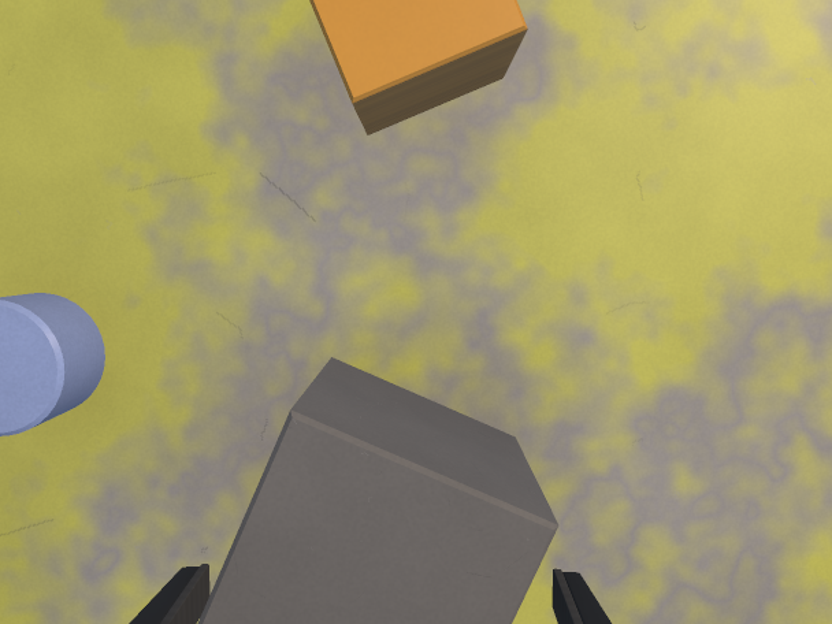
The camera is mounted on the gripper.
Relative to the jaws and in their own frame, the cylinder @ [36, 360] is 3.1 in left, 1.9 in up and 0.3 in forward.
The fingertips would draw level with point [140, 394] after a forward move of 1.1 in.
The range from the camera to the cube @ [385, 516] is 4.2 in.
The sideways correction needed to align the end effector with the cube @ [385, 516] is 0.1 in right.
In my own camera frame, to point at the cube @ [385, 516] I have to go up.
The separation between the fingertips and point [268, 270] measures 3.1 in.
